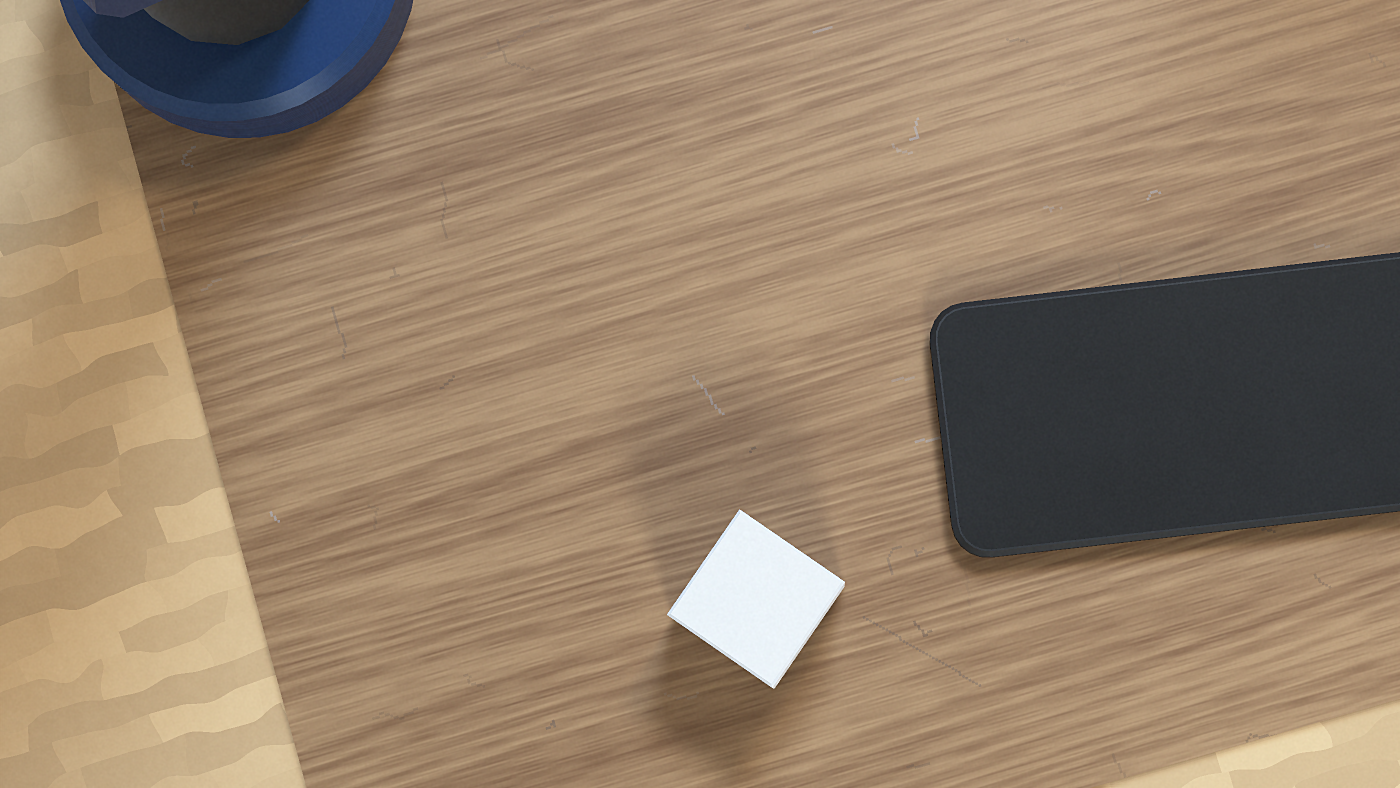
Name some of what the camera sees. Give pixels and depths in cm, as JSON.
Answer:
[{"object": "block", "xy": [756, 599], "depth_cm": 88.7}]

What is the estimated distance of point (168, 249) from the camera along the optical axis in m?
0.937

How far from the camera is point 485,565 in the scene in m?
0.925

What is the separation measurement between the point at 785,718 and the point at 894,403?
9.2 cm

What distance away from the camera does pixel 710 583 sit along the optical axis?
0.888m

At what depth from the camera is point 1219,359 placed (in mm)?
914

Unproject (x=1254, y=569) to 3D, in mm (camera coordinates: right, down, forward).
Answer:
(152, 48, 916)

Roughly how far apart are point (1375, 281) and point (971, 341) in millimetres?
112

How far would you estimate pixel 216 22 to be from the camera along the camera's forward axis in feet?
2.875

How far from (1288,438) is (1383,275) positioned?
5.2 cm

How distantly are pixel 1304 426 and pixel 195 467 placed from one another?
306 mm

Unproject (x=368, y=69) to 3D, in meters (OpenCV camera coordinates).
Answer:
(-0.092, -0.090, 0.923)

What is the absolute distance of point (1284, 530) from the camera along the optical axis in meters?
0.917

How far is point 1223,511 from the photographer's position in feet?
2.986

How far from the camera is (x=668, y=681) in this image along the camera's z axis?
92.0 centimetres
